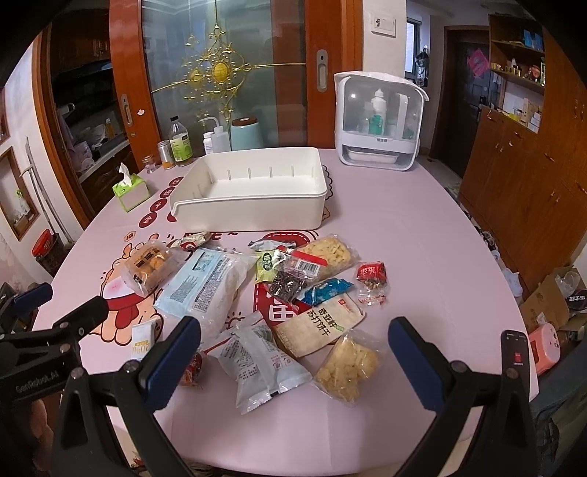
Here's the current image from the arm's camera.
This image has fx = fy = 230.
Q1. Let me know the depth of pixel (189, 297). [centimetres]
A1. 30.3

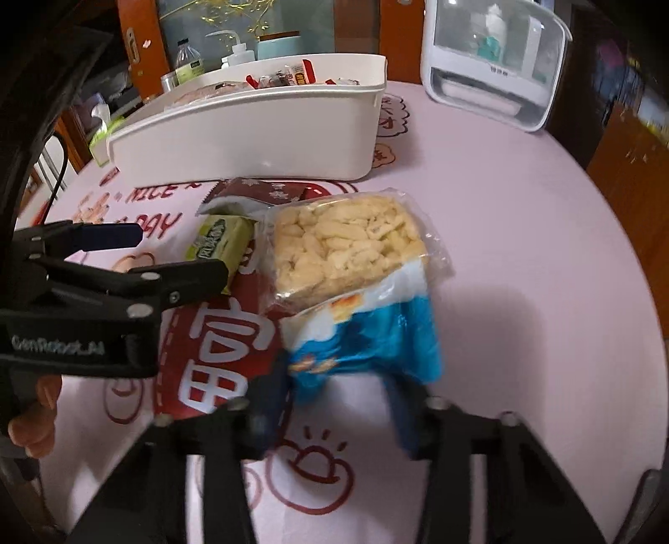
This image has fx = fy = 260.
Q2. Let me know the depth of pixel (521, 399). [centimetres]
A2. 10.9

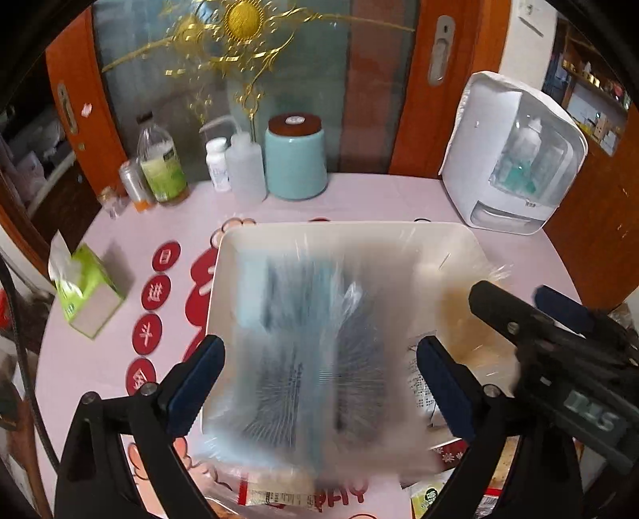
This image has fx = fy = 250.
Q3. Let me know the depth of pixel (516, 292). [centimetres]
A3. 33.1

